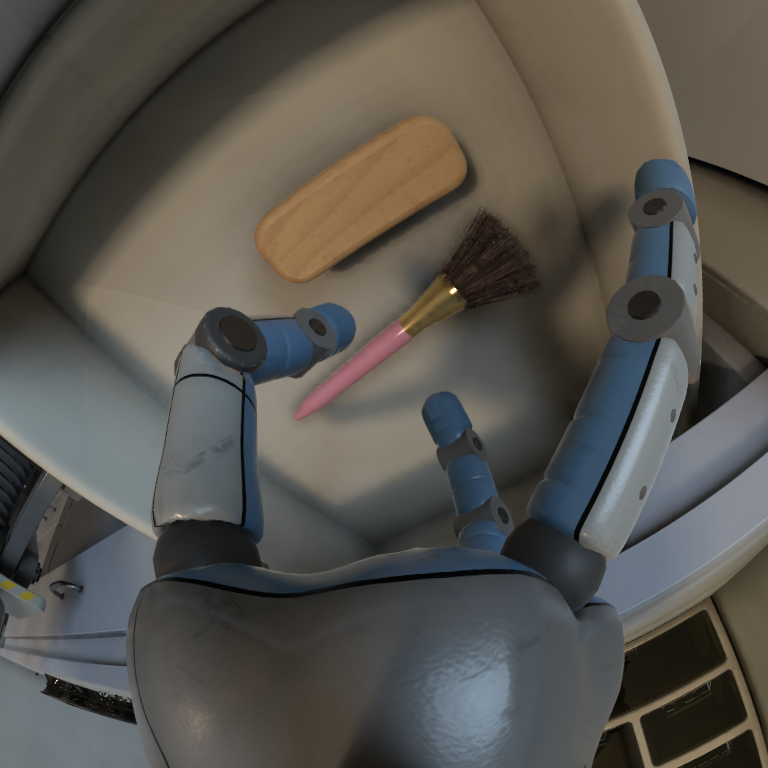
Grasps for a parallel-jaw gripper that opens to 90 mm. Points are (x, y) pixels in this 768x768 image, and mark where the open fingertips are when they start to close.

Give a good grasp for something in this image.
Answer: [[318, 141], [389, 237]]

